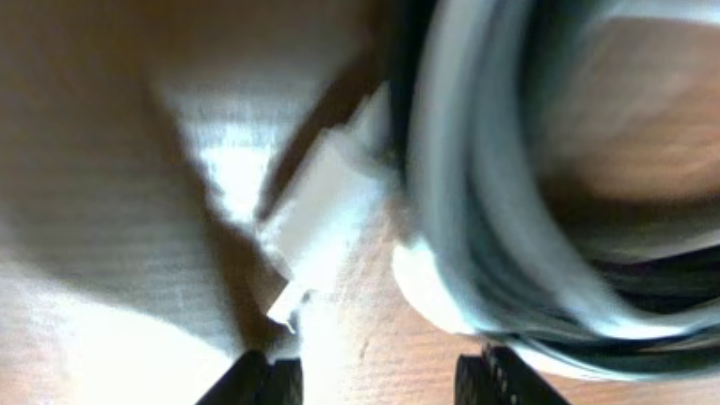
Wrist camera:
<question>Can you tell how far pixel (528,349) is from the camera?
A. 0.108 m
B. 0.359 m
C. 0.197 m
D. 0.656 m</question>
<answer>A.</answer>
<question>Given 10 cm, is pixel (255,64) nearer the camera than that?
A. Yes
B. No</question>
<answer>A.</answer>
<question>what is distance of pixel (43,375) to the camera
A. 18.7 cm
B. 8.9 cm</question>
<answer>B.</answer>
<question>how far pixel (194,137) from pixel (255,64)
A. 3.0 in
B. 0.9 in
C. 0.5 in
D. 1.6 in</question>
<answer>C.</answer>
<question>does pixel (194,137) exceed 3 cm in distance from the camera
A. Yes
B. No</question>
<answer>A.</answer>
